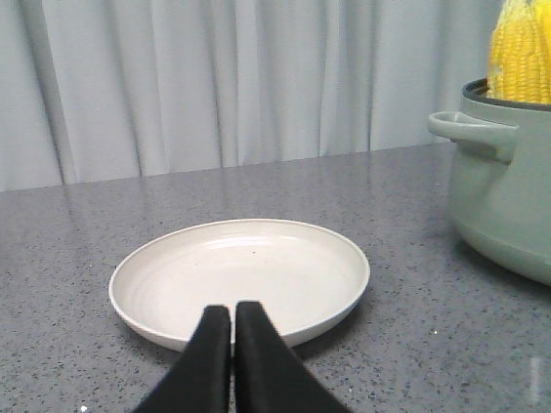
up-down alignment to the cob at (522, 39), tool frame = 6.0 centimeters up.
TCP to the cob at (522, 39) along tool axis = 31.0 centimeters.
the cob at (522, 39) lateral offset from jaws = 23.9 centimeters right.
